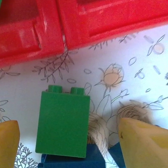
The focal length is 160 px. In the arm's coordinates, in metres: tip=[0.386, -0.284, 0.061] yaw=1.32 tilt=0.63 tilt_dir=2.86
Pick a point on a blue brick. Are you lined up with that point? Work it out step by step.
Blue brick: pixel (68, 161)
Going straight down, the gripper lands at: (68, 124)
Error right in the picture: about 0.000 m
Error up in the picture: about -0.023 m
Picture right, in the arm's axes = (cos(yaw), sin(yaw)) = (cos(1.32), sin(1.32)) = (0.248, 0.969)
Picture up, in the arm's axes = (-sin(yaw), cos(yaw)) = (-0.969, 0.248)
Move = error right * picture right + error up * picture up = 0.000 * (0.248, 0.969) + (-0.023) * (-0.969, 0.248) = (0.022, -0.006) m
Target = tip + move = (0.386, -0.284) + (0.022, -0.006) = (0.408, -0.290) m
Distance to move = sqrt(0.022^2 + (-0.006)^2) = 0.023 m
Lined up (within 0.02 m)? 0.023 >= 0.02, so no
